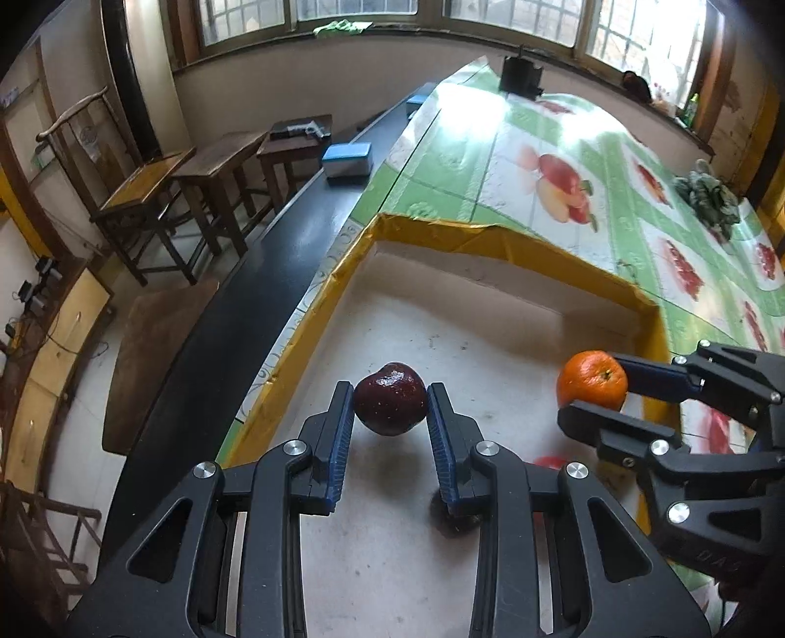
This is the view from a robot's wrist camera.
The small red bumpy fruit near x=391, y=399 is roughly 0.028 m across.
